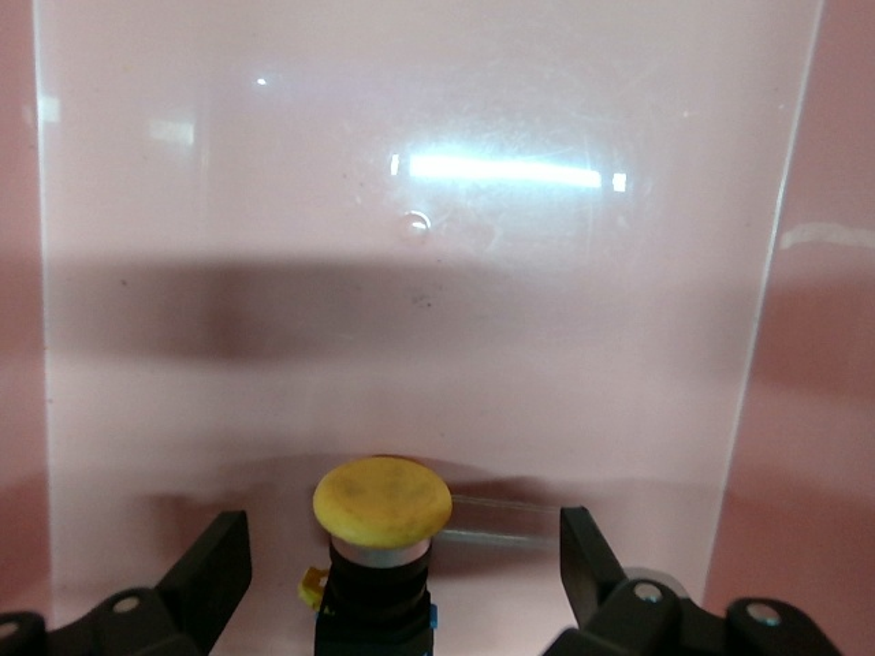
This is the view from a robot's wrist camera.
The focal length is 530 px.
For the fingers to point straight at the pink bin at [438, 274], how much horizontal and vertical travel is needed, in cm? Answer in JSON. Count right and down as positive.

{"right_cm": 1.0, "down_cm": -7.7}

Would you say the button is less than 5.6 cm from the gripper's fingertips? Answer in JSON.

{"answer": true}

If we only count the gripper's forward direction, how far is the pink bin from the fingertips, in cm? Answer in JSON.

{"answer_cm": 0.8}

